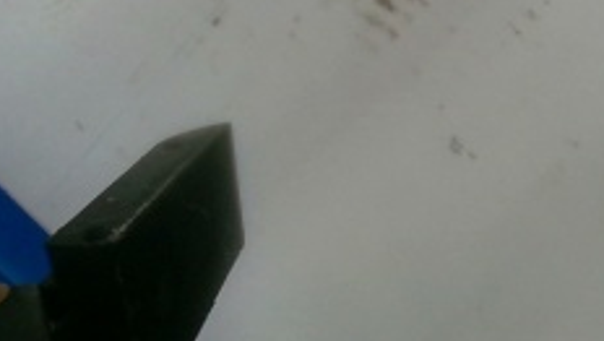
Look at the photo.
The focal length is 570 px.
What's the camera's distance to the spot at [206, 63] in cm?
30.0
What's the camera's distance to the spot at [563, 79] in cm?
26.2
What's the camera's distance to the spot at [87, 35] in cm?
31.0
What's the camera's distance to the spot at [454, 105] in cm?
27.7
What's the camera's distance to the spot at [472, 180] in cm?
28.3
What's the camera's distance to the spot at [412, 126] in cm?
28.4
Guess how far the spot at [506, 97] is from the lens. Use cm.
27.0
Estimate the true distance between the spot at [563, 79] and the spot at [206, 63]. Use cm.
18.1
